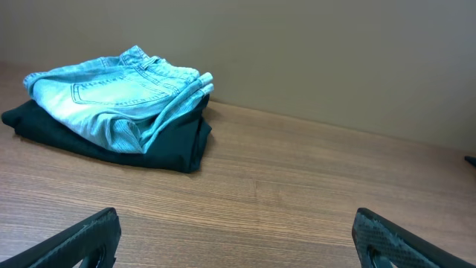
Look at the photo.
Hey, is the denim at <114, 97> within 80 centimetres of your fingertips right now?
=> Yes
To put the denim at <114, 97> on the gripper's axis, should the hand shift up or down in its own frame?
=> Down
